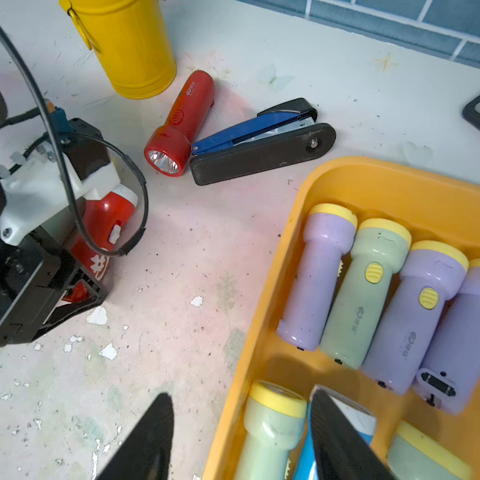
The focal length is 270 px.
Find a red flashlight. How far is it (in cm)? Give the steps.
Location: (168, 147)
Endpoints: (159, 171), (202, 71)
Apparent size = sqrt((202 - 159)^2 + (171 - 71)^2) = 109 px
True size: about 12.6 cm
Distance from the camera = focal length * true size / apparent size = 270 * 12.6 / 109 = 31.2 cm
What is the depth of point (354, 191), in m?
0.255
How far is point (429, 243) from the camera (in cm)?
23.5
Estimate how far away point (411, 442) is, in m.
0.185
